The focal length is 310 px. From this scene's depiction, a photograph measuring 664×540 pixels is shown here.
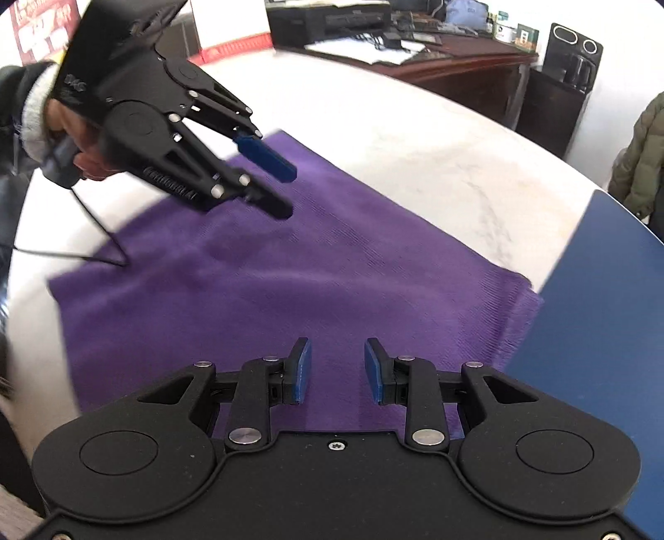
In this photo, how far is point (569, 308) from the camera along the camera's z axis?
203mm

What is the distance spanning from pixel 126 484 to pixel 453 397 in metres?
0.091

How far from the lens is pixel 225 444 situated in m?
0.053

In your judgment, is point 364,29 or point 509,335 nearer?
point 509,335

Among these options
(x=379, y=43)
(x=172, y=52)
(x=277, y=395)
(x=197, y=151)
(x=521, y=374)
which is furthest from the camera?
(x=379, y=43)

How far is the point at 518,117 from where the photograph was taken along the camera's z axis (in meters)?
1.237

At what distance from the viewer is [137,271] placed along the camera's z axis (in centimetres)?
23.5

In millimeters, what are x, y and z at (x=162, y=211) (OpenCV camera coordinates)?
(-180, -66, 279)

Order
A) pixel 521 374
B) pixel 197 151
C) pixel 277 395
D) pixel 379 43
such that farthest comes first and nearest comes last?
pixel 379 43 → pixel 521 374 → pixel 197 151 → pixel 277 395

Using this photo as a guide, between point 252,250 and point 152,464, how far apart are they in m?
0.210

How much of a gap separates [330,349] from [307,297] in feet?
0.138

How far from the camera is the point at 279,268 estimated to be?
23.1cm

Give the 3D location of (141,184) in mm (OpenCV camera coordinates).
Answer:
(-244, -114, 321)

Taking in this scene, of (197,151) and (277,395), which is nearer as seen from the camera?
(277,395)

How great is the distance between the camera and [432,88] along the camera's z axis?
29.61 inches

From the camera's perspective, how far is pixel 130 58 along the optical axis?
0.120 meters

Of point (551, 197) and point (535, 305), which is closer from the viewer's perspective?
point (535, 305)

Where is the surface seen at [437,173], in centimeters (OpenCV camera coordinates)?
(10.7, -10.7, 30.2)

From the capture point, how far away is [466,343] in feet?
0.614

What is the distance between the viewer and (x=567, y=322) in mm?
196

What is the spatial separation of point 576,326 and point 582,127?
1.648m

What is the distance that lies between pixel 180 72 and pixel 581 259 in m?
0.372

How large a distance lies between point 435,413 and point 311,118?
0.405m
